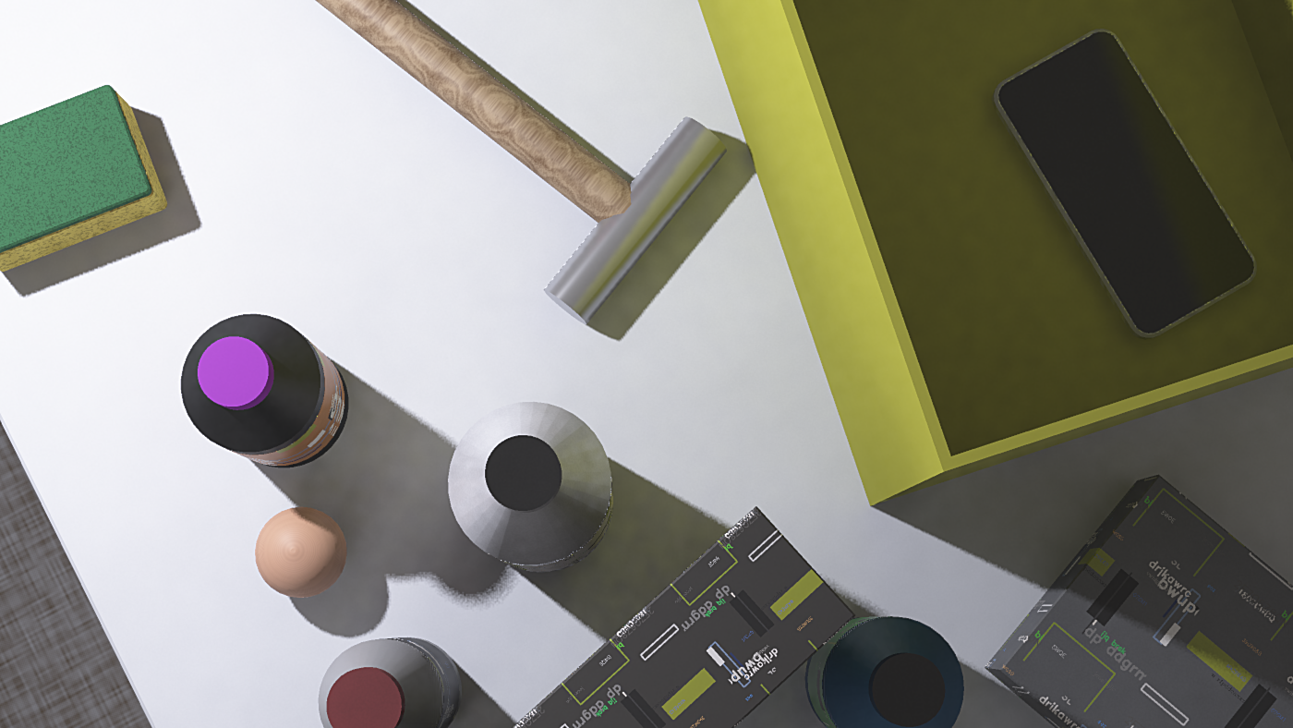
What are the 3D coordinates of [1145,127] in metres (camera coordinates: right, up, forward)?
(0.247, 0.117, 0.958)

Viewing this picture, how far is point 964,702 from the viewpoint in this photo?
0.931m

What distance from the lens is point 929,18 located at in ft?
3.192

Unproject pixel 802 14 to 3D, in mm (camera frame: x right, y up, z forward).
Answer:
(78, 175, 972)

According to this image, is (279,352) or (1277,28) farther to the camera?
(1277,28)

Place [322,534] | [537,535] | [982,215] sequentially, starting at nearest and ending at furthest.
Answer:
[537,535], [322,534], [982,215]

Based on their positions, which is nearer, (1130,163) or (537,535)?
(537,535)

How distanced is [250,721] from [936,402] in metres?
0.365

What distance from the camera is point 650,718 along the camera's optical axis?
739 mm

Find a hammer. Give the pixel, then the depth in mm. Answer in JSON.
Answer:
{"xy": [549, 152], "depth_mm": 939}

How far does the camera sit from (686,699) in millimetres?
740

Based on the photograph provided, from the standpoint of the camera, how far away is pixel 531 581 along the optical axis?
0.937 metres

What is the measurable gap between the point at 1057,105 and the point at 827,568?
0.838 feet

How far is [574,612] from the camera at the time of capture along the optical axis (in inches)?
36.81

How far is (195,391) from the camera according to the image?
2.777ft

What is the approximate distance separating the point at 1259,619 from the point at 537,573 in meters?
0.340

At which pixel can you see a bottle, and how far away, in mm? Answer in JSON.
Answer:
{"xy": [391, 686], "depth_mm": 773}

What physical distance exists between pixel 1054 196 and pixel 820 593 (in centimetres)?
30.1

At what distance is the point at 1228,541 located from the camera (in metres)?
0.903
